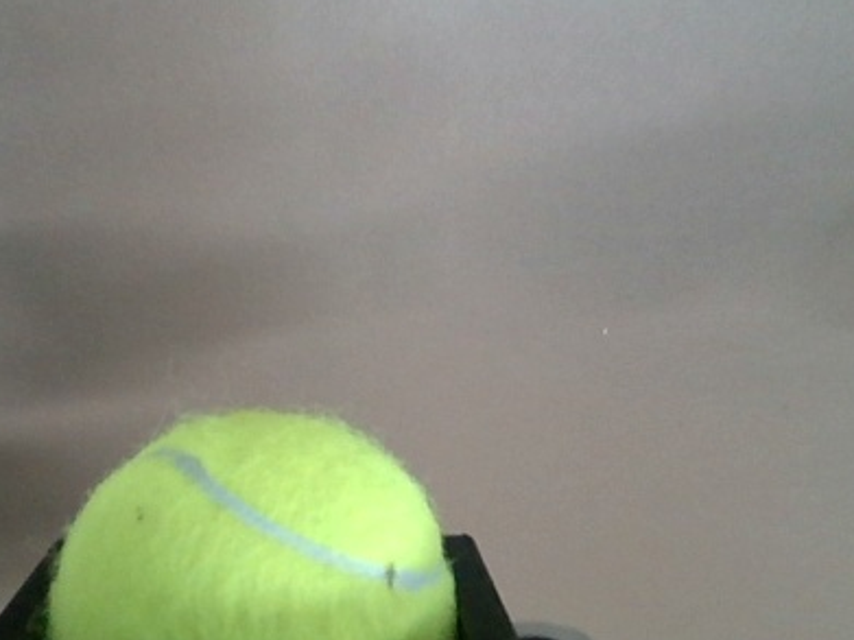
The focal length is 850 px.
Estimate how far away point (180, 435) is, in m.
0.124
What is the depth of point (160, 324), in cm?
32.0
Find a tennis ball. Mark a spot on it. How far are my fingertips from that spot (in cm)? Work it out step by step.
Where the fingertips would meet: at (263, 569), depth: about 16.4 cm
Tennis ball: at (254, 590), depth: about 10.6 cm
Forward = object depth - fingertip depth = 10.6 - 16.4 = -5.8 cm
Right of the fingertips: about 0.3 cm
Down from the fingertips: about -1.8 cm
Distance = sqrt(forward^2 + right^2 + down^2) = sqrt((-5.8)^2 + 0.3^2 + (-1.8)^2) = 6.1 cm
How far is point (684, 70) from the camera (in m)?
0.298
